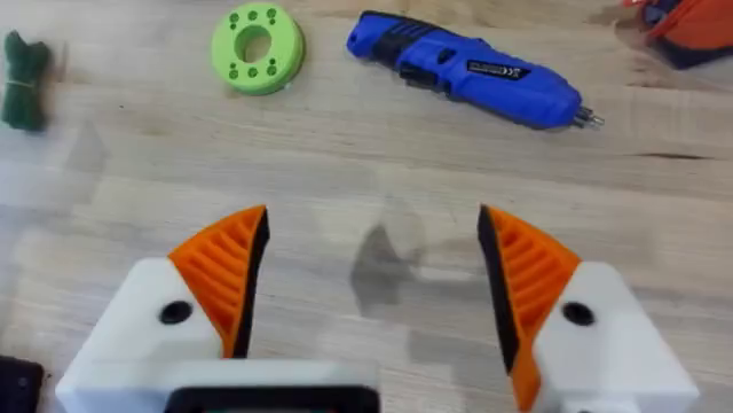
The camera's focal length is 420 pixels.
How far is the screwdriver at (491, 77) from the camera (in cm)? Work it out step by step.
True size ≈ 22.1 cm
Edge pixels: (353, 28), (592, 114)
Apparent size = √((592 - 353)² + (114 - 28)²) = 254 px
Depth = focal length × true size / apparent size = 420 × 22.1 / 254 = 36.5 cm
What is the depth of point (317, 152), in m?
0.400
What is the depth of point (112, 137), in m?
0.434
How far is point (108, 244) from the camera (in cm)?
42.2
